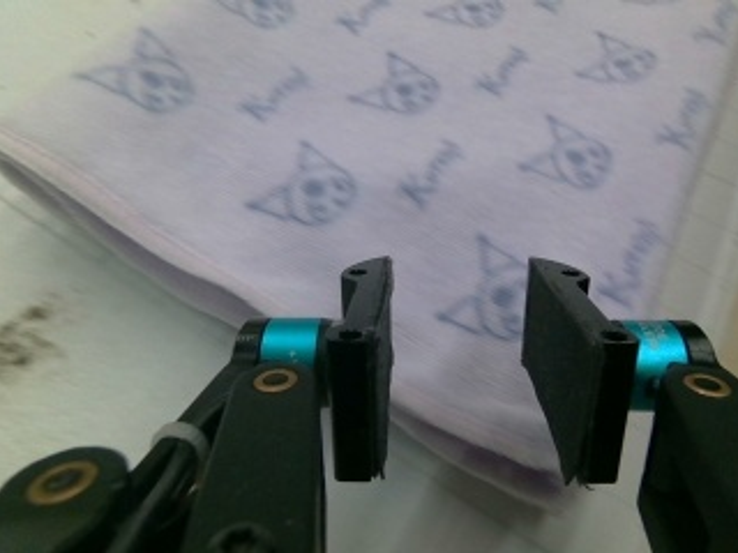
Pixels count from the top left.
- point column 38, row 298 z distance from camera: 15.1 centimeters.
- Euclidean point column 503, row 150–point column 413, row 339: 8.3 centimeters.
- farther of point column 538, row 208 and point column 109, row 376: Point column 538, row 208.
- point-to-point distance point column 109, row 376–point column 538, row 208: 13.6 centimeters.
- point column 333, row 508 depth value: 12.1 centimeters.
